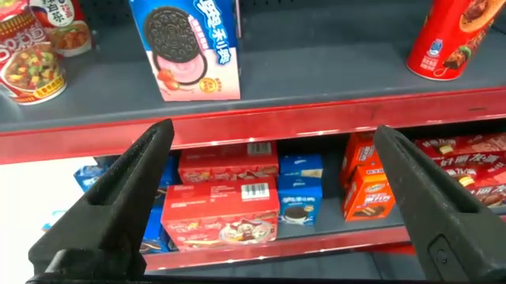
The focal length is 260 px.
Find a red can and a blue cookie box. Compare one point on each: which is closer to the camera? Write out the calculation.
Red can: pixel (459, 20), depth ≈ 29.4 cm
Blue cookie box: pixel (303, 166), depth ≈ 60.9 cm
Comparison: 29.4 < 60.9
Closer to the camera: red can
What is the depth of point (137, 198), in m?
0.089
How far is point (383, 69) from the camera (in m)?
0.355
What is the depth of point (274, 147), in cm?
63.1
